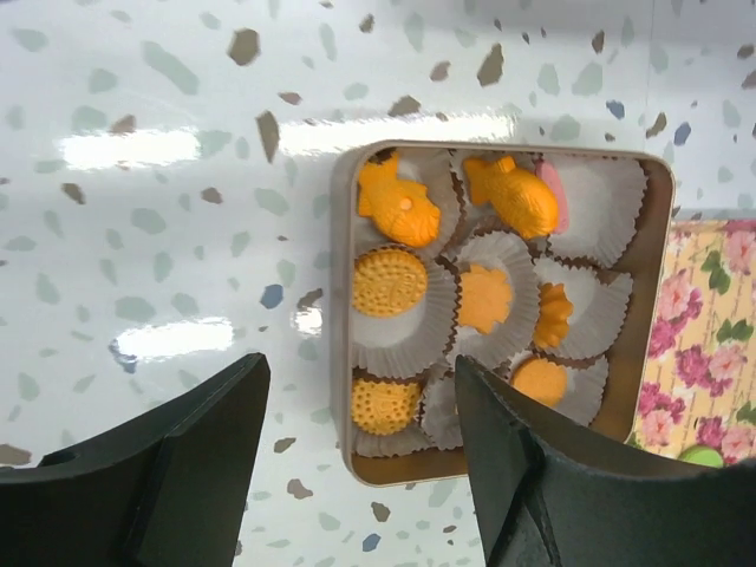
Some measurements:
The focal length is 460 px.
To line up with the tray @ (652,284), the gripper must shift right.
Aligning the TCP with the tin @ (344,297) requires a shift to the left.
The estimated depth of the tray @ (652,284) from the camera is 26.6 cm.
